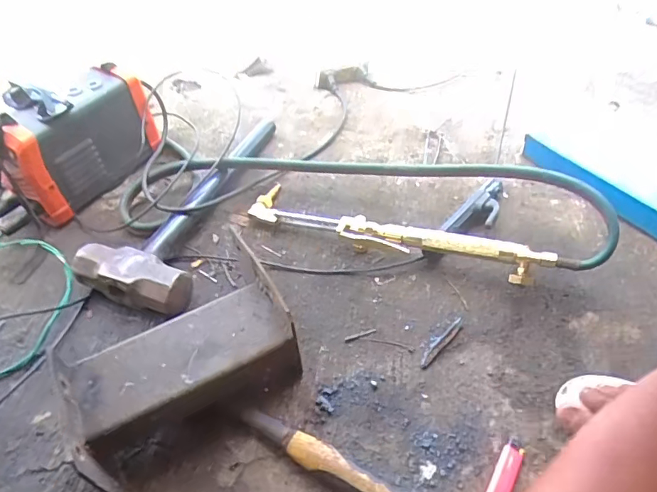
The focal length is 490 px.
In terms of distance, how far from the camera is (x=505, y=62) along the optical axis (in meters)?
0.966

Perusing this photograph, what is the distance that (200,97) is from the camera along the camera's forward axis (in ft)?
3.322

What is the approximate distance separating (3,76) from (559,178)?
4.753 feet

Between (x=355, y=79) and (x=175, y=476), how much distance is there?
0.789 meters

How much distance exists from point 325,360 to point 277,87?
1.925ft

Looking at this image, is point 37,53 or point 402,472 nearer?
point 402,472

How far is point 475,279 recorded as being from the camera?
65.9cm

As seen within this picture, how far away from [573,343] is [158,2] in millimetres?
1037

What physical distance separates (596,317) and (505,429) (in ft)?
0.634

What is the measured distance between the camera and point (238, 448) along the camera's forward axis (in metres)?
0.542

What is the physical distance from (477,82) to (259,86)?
1.450ft

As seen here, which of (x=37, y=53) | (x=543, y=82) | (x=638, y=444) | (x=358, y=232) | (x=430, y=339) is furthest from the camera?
(x=37, y=53)

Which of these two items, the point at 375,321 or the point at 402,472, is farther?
the point at 375,321

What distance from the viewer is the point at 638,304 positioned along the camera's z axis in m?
0.620

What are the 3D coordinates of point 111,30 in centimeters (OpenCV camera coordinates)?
(-53.3, -52.8, 119.7)

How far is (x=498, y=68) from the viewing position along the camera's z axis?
3.229ft

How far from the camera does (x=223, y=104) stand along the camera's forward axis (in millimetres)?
964

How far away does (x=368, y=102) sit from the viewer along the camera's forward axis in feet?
3.124

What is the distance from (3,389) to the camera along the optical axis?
602mm

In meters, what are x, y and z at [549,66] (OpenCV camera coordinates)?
(0.461, -0.375, 1.018)

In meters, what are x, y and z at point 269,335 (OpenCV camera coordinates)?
(-0.063, 0.097, 0.526)

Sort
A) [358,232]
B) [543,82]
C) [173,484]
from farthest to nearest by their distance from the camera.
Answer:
[543,82], [358,232], [173,484]

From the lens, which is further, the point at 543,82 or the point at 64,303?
the point at 543,82
